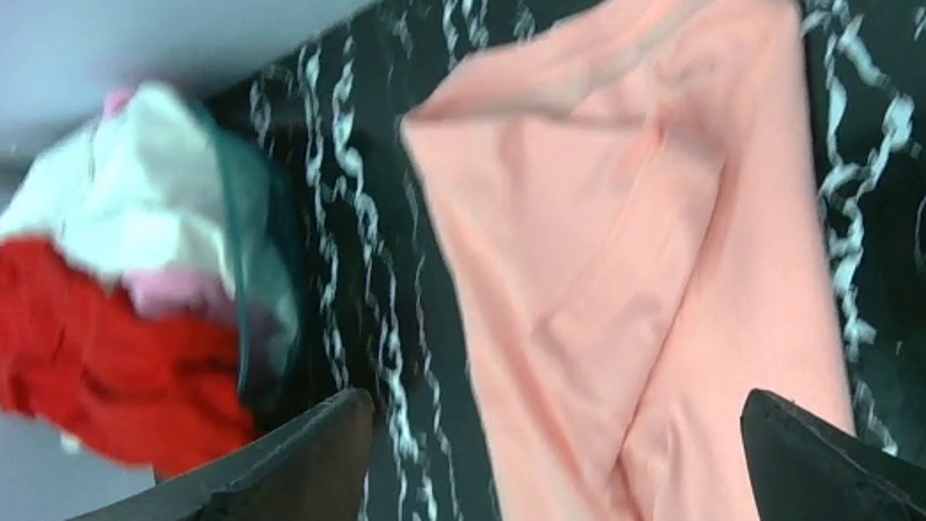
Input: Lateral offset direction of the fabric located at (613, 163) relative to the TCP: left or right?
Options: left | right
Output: right
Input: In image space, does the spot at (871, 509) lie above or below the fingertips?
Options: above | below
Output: below
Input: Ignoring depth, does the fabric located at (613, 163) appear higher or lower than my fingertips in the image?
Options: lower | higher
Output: higher
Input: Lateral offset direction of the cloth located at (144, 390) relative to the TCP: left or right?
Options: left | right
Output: left
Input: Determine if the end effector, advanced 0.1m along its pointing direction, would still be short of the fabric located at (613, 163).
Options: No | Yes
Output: Yes
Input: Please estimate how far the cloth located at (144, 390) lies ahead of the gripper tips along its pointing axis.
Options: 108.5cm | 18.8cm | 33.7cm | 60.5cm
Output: 18.8cm
